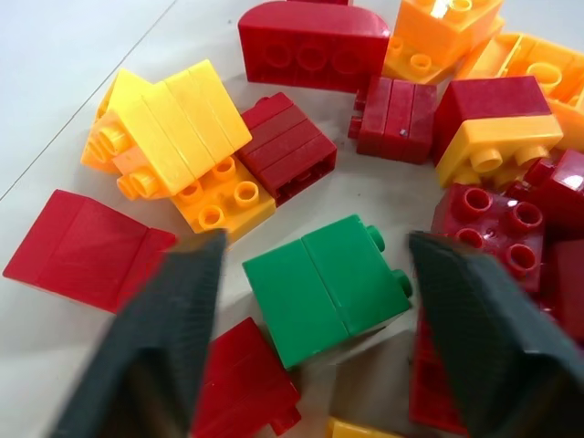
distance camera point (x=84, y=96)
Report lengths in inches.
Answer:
7.2
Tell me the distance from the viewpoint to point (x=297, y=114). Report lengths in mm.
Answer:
144
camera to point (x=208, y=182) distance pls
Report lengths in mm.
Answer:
135
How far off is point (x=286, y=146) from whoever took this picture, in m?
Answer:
0.137
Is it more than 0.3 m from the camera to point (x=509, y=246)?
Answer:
No.
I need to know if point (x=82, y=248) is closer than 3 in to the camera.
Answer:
No.
